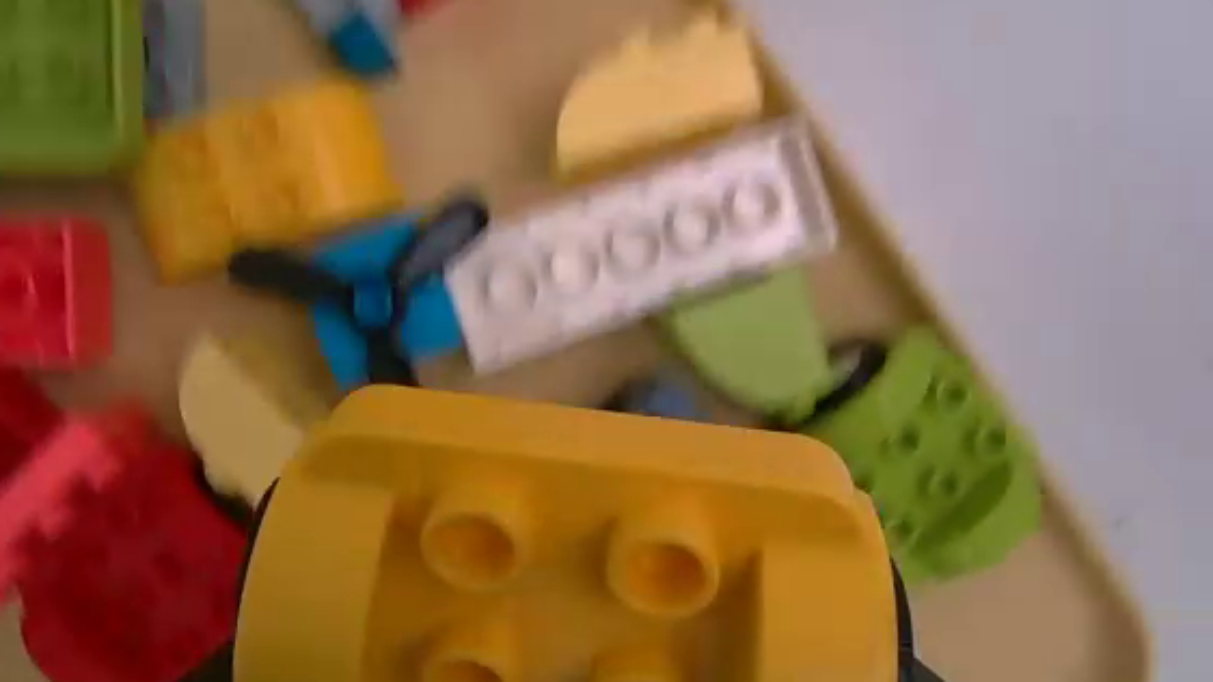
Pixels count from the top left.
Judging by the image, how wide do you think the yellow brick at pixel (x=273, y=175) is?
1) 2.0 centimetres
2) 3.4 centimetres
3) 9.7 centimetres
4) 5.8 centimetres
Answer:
2
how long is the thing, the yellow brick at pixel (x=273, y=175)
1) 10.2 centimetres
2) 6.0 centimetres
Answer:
2
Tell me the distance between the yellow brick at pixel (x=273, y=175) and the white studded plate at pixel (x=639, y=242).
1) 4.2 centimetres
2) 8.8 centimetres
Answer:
2
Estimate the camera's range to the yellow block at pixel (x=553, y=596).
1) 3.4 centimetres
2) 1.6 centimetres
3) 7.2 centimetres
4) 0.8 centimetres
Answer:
3
